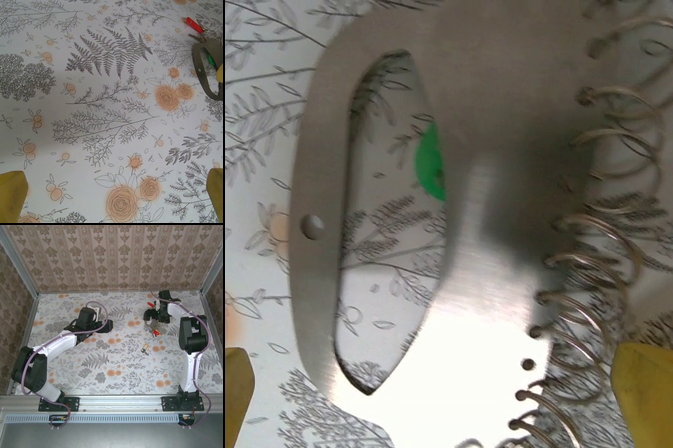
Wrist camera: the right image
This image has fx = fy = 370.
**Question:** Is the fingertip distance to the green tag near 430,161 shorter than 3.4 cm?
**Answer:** No.

